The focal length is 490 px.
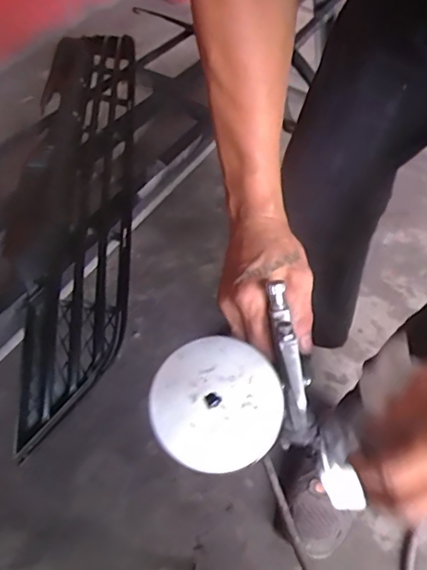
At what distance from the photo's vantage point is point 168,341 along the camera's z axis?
3.375ft

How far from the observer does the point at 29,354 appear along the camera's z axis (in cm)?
58.8

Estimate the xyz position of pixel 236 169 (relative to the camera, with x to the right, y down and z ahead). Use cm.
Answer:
(2.0, -10.2, 43.6)

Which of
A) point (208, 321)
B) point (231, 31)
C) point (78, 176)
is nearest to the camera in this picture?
point (231, 31)

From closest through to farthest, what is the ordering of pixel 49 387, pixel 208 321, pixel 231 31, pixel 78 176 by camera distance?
pixel 231 31, pixel 49 387, pixel 78 176, pixel 208 321

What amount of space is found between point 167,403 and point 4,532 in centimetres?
64.5

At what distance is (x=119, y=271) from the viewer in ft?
2.190

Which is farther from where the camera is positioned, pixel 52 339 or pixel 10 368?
pixel 10 368

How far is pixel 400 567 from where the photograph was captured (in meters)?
0.804

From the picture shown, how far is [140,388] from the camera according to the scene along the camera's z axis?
95.0 centimetres

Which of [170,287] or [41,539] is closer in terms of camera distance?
[41,539]

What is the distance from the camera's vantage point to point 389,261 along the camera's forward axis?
4.118ft

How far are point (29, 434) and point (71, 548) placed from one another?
0.315 meters

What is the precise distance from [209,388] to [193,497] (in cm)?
61.6

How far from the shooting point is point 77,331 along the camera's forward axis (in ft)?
2.012

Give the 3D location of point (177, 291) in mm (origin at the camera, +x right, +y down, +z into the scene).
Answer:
(-82, 15, 1109)

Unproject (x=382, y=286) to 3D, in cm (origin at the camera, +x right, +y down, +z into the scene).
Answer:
(42.6, 0.4, 124.1)

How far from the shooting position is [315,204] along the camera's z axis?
603 mm

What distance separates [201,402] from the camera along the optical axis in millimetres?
289

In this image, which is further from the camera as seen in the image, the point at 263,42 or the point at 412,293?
the point at 412,293

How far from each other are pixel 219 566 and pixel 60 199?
61.5 centimetres

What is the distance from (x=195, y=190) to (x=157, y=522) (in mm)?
780

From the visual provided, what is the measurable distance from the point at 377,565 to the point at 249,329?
626mm
